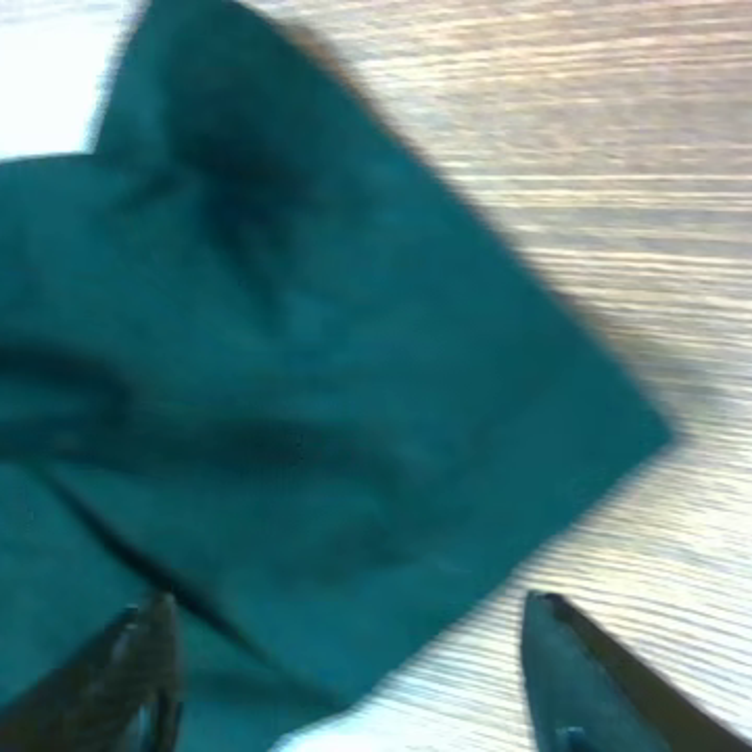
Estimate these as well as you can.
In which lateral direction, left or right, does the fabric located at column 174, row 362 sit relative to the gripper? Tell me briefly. Left, judging by the image.
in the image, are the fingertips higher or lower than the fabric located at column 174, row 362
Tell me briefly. The fingertips are lower in the image.
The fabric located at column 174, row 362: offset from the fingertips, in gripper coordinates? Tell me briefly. Shift 7.4 cm left, 3.3 cm down and 16.6 cm forward.
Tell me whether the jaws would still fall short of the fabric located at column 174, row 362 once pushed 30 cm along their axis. no
